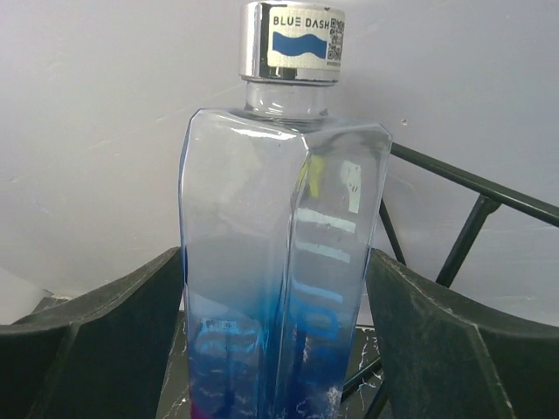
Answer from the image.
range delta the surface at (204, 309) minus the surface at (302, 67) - 1.3 in
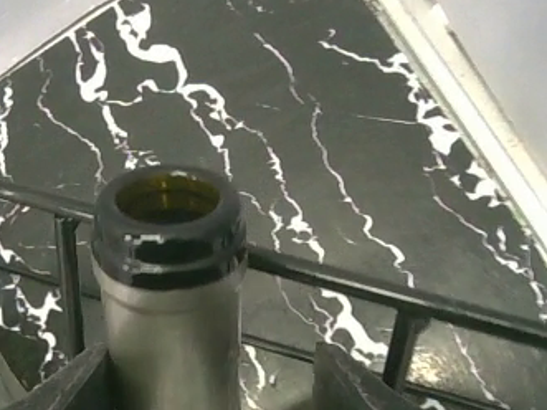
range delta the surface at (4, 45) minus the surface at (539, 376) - 4.2 in
